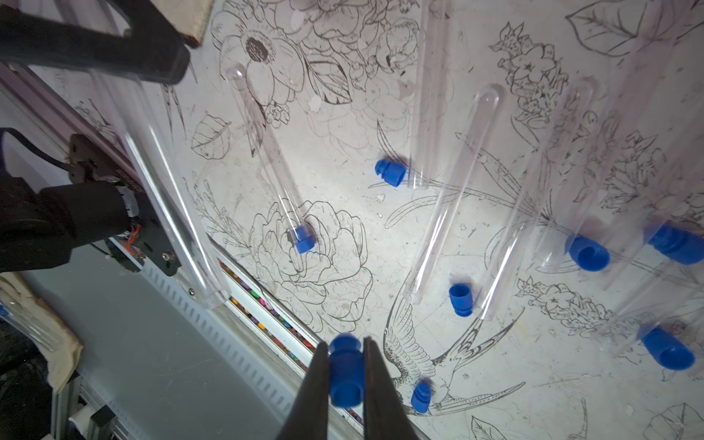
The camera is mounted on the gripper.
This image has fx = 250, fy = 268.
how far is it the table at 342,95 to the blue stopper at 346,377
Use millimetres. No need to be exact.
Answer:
174
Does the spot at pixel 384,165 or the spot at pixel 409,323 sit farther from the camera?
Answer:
spot at pixel 409,323
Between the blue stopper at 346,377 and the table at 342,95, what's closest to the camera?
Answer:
blue stopper
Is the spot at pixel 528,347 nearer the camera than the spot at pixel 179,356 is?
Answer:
yep
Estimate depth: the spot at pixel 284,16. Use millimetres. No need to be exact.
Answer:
191
